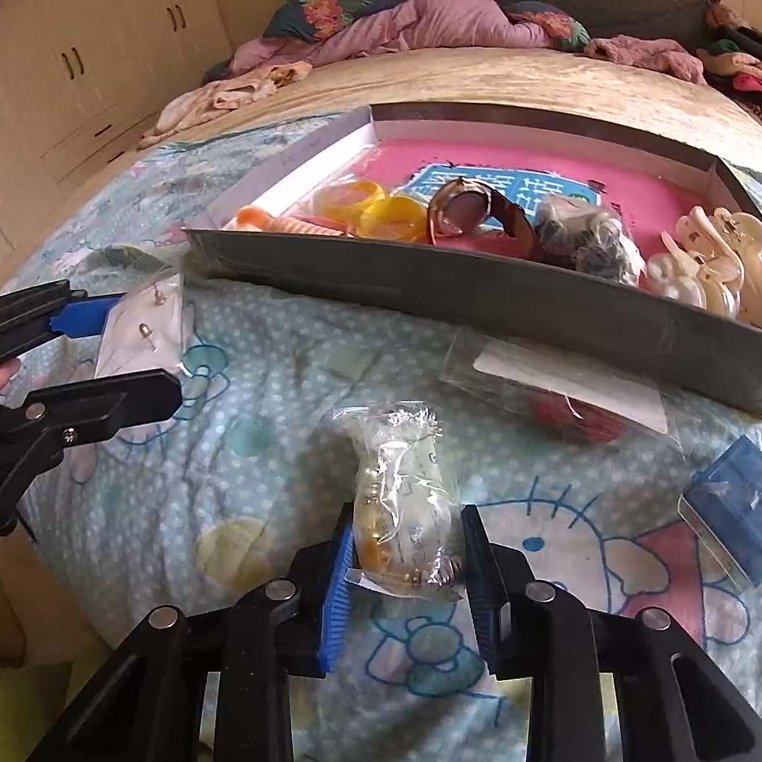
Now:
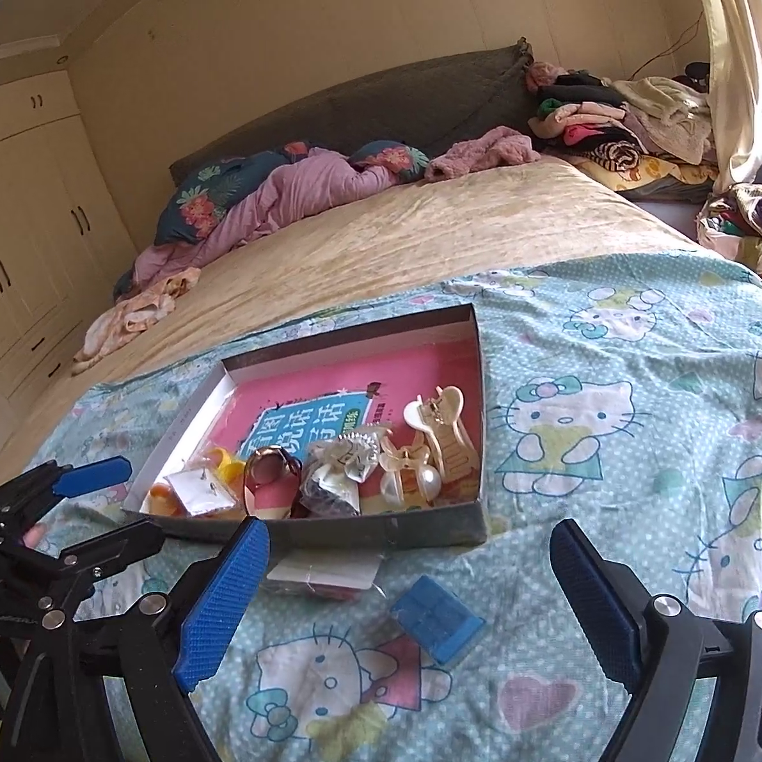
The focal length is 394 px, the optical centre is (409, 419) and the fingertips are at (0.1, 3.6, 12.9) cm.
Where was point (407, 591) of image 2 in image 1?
[723, 454]
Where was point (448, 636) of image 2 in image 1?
out of view
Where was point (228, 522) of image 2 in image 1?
[401, 248]
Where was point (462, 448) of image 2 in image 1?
out of view
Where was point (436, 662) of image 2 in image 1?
[739, 578]
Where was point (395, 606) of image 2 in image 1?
[710, 474]
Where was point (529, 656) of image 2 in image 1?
out of view
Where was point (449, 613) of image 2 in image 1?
out of view
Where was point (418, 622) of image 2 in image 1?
[750, 509]
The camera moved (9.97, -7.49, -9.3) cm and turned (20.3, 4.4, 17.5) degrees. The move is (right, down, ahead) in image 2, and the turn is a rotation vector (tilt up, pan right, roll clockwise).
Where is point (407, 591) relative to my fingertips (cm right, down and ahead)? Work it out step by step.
Match in image 1: (723, 454)
Lens distortion: too large to triangulate
Estimated depth ≈ 19.2 cm
Right of the camera ≈ -0.1 cm
Down from the camera ≈ 9.0 cm
From the fingertips = (right, down, depth) − fingertips = (-0.1, 9.0, 19.2) − (0.1, 3.6, 12.9) = (-0.2, 5.4, 6.3) cm
Would closing now pinch that exact spot? no
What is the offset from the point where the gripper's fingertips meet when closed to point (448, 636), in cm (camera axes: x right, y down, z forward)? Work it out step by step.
Match in image 1: out of view, so can't triangulate
Estimated depth ≈ 16.1 cm
Right of the camera ≈ 1.8 cm
Down from the camera ≈ 10.0 cm
From the fingertips = (right, down, depth) − fingertips = (1.8, 10.0, 16.1) − (0.1, 3.6, 12.9) = (1.7, 6.4, 3.2) cm
Would closing now pinch that exact spot? no
